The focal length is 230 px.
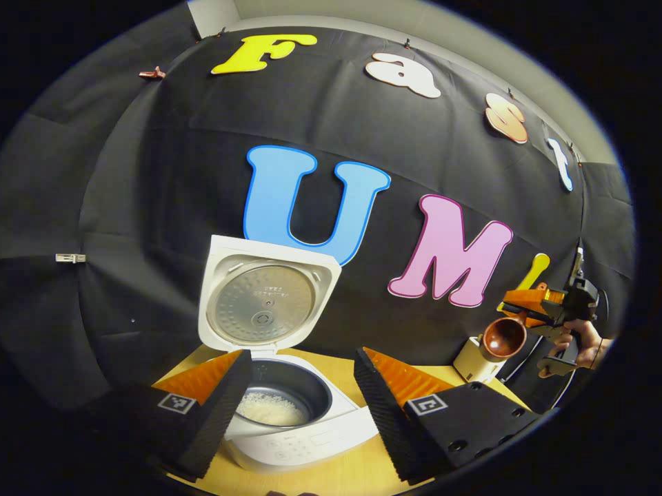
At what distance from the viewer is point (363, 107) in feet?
1.464

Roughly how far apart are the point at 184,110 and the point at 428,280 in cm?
87.1

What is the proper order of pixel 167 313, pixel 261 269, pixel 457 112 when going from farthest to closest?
pixel 167 313 > pixel 457 112 > pixel 261 269

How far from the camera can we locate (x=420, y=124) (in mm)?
459

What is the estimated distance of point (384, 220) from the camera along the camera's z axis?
0.510m

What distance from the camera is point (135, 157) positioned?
0.398 m

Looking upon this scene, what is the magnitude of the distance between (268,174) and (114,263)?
21.52 inches

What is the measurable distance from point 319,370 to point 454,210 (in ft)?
2.113

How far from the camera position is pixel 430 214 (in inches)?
19.90

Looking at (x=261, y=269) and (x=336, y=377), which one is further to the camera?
(x=336, y=377)

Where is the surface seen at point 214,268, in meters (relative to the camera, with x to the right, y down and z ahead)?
(-0.161, 0.032, 0.273)

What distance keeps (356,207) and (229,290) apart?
13.28 inches

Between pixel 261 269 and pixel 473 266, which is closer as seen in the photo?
pixel 261 269

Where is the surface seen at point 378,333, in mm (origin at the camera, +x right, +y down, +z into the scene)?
(151, 292, 613)

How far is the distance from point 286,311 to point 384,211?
33.4cm

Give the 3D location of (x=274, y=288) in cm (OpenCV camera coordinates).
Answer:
(-9.3, 7.8, 35.3)

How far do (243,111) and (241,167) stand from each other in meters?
0.180

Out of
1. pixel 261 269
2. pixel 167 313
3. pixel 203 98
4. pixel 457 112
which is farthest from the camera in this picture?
pixel 167 313

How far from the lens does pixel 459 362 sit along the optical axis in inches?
25.61

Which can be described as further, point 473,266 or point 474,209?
point 473,266

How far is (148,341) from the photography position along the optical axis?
49.9 centimetres

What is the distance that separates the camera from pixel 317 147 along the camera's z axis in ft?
1.516

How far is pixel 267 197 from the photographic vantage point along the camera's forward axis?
0.477 metres
